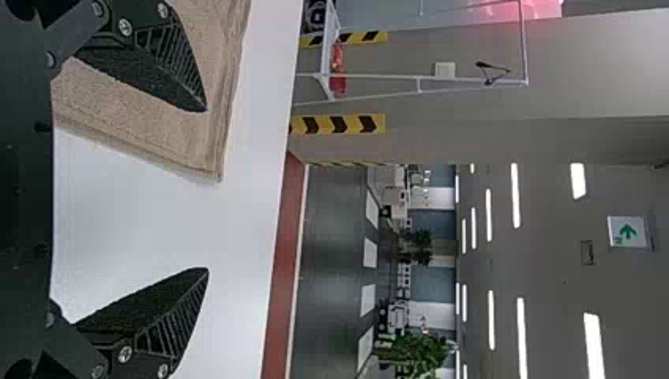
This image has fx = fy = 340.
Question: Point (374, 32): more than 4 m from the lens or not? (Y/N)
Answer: N

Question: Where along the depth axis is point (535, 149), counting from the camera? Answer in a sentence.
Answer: The camera is separated from point (535, 149) by 2.33 m.

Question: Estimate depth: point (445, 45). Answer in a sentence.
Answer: Relative to the camera, point (445, 45) sits at a depth of 2.18 m.

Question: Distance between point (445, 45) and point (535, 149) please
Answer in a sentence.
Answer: Taking depth into account, point (445, 45) and point (535, 149) are 0.94 m apart.

